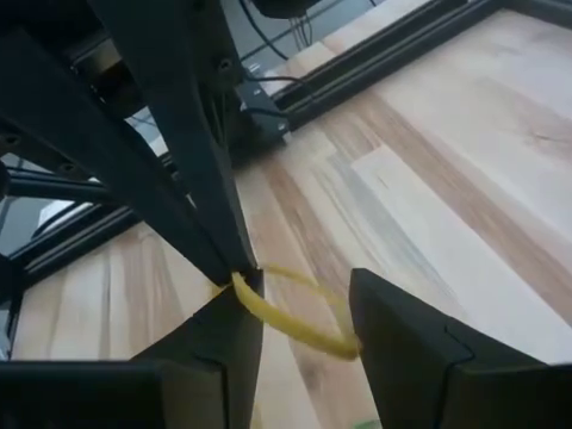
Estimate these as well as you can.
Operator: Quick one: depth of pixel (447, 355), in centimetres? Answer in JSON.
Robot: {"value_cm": 6.2}
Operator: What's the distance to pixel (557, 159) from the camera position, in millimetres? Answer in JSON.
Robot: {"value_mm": 328}
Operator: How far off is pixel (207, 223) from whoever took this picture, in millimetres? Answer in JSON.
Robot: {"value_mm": 96}
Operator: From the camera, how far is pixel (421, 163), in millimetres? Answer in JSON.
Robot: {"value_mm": 381}
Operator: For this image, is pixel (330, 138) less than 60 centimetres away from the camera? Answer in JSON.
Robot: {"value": true}
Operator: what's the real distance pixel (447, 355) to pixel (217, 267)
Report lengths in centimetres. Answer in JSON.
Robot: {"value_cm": 5.5}
